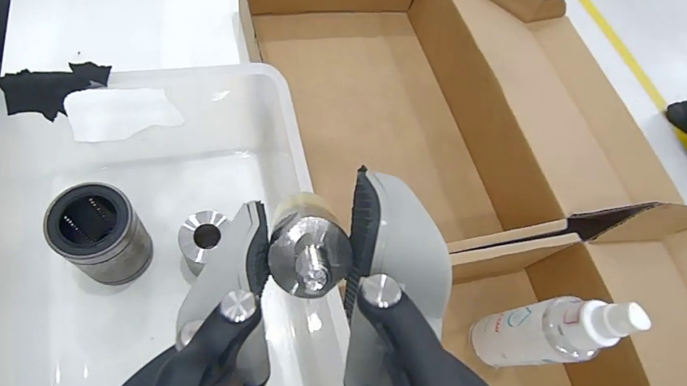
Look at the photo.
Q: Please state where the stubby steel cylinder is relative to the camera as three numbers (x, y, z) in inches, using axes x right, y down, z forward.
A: (-0.2, 0.7, 4.4)
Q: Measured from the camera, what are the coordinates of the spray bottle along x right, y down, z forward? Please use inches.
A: (5.6, 3.1, 9.1)
